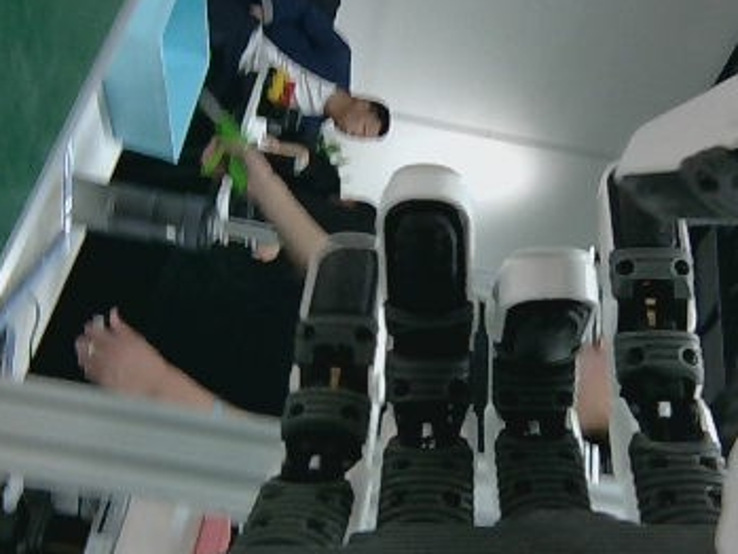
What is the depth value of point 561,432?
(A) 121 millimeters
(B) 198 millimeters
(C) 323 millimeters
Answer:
(B)
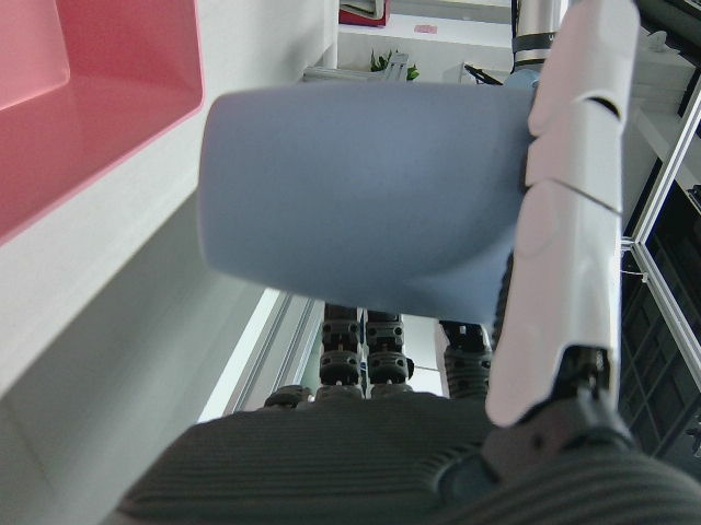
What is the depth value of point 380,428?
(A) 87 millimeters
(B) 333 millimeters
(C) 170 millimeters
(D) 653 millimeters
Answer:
(A)
